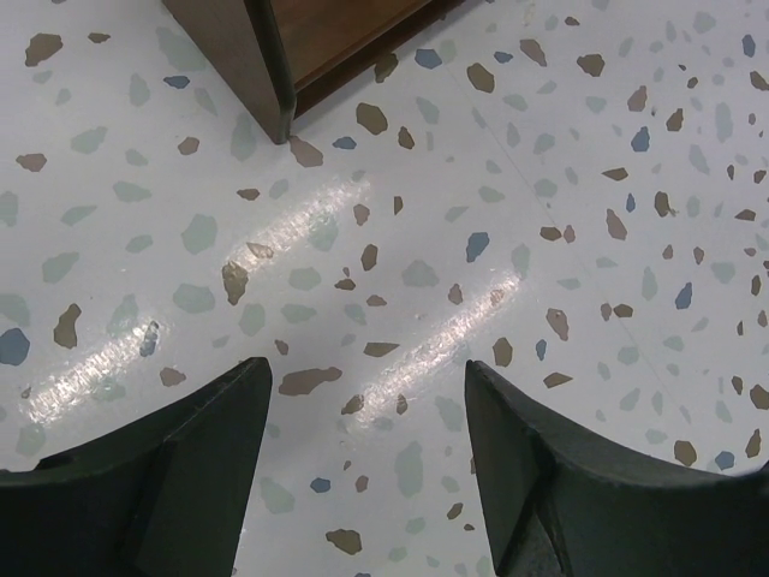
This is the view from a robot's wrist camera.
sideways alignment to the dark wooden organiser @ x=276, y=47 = 33 mm to the left
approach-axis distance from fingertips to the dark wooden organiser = 96 mm
